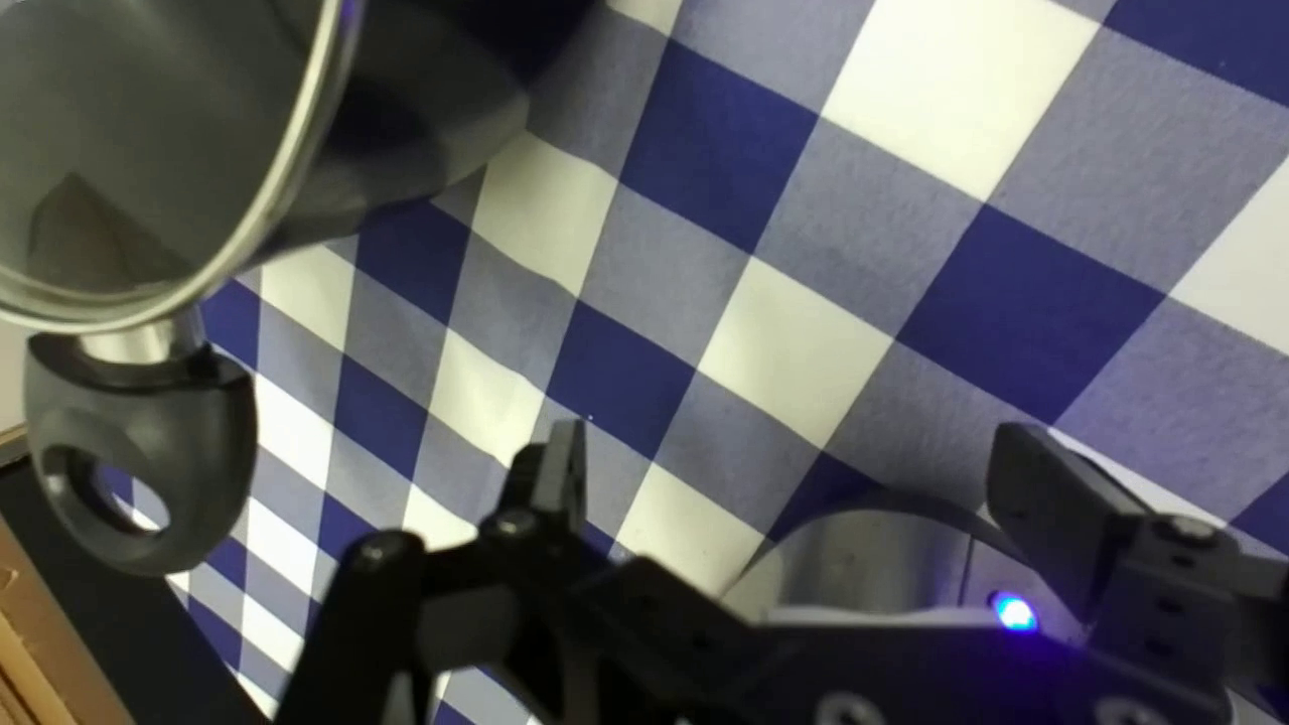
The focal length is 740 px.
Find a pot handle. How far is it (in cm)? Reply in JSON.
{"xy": [154, 421], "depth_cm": 16.8}
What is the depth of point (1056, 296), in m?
0.171
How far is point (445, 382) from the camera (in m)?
0.274
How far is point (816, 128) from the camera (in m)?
0.180
